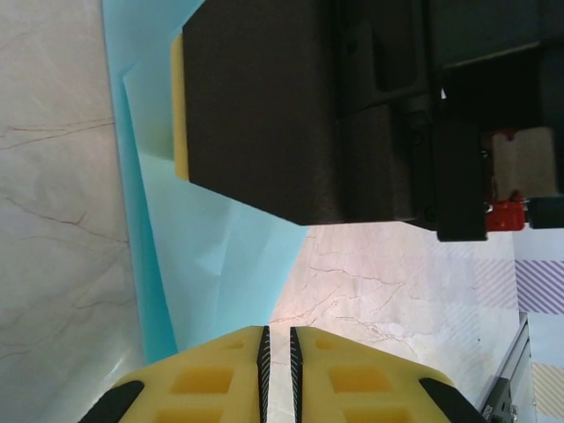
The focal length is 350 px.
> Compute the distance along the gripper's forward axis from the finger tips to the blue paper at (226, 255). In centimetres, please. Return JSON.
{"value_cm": 4.0}
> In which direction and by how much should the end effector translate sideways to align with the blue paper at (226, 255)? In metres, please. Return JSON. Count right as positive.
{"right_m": -0.019}
